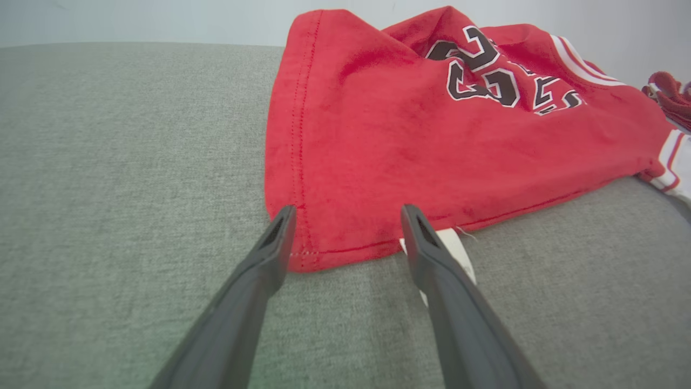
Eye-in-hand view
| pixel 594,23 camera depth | 20.4 inches |
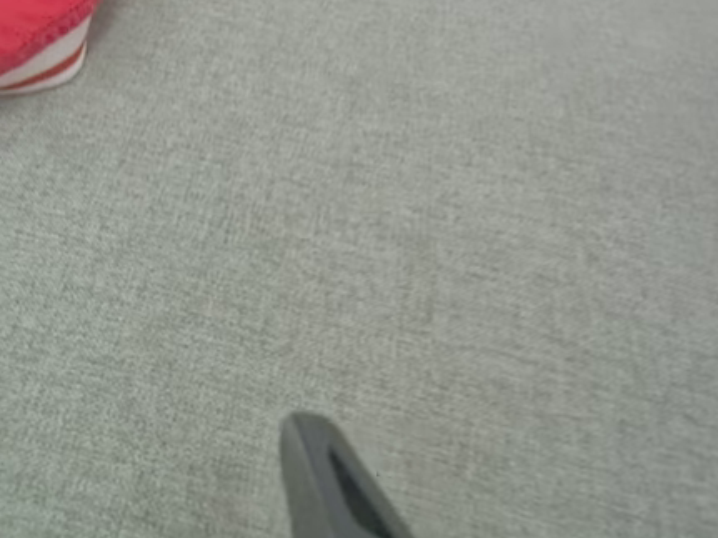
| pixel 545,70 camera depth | 10.1 inches |
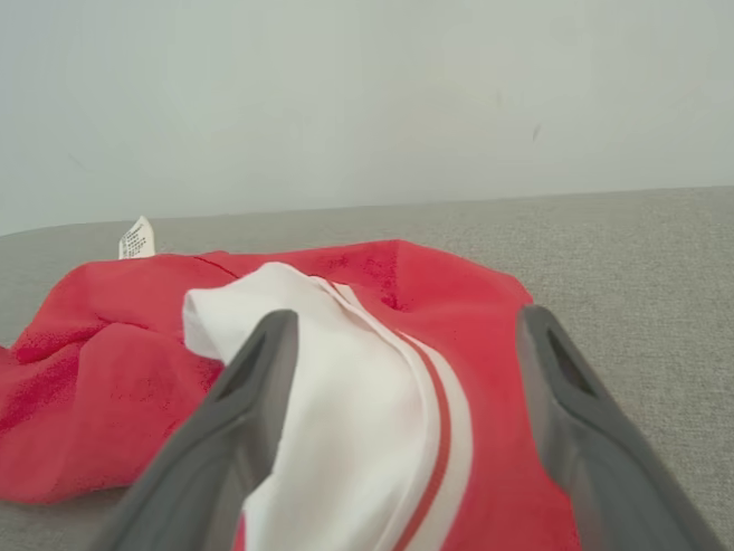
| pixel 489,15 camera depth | 18.7 inches |
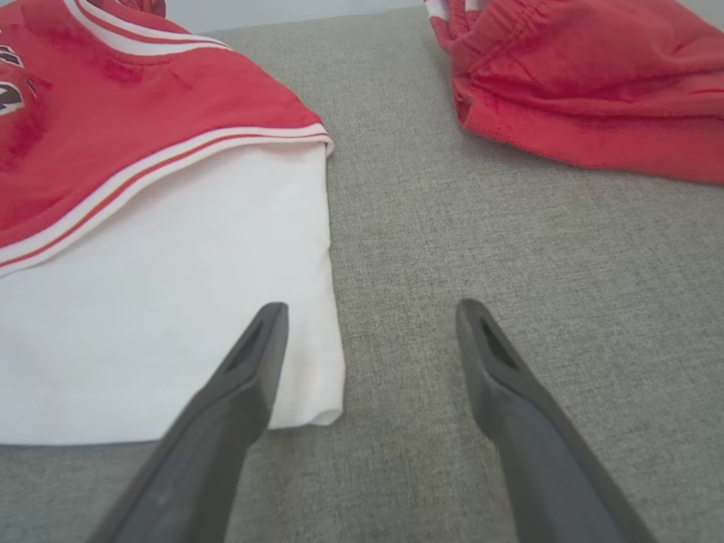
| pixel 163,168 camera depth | 6.5 inches |
